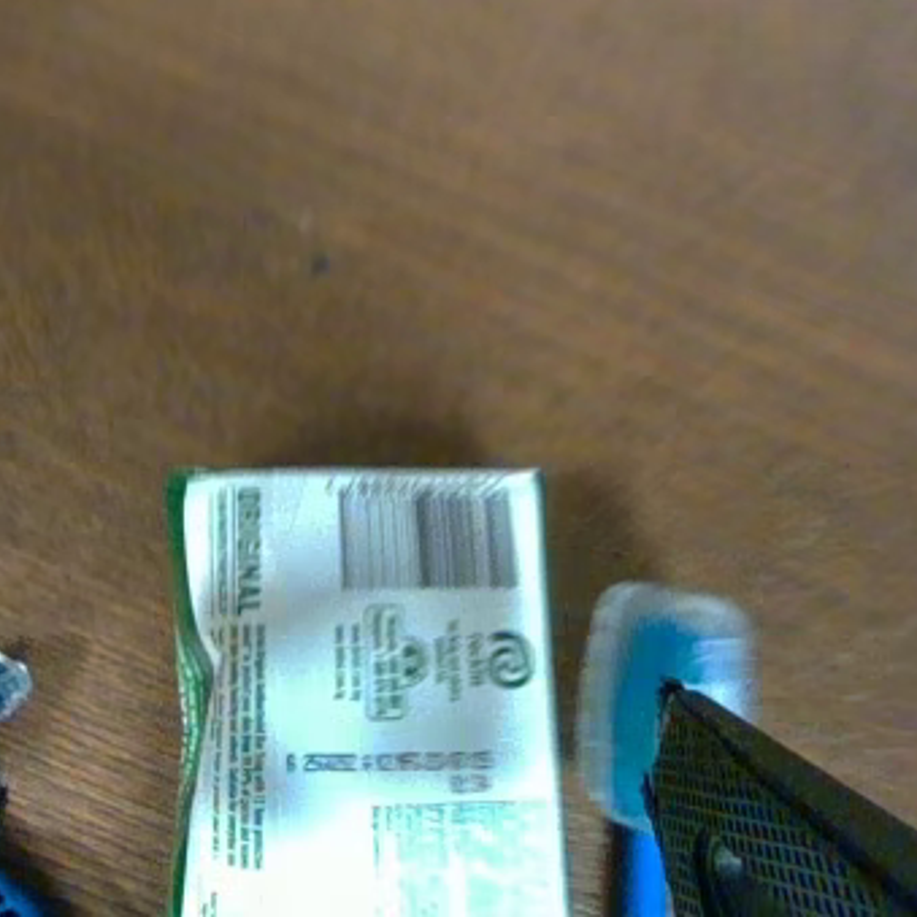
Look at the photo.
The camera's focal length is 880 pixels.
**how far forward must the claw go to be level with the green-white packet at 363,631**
That'd be 0.028m.

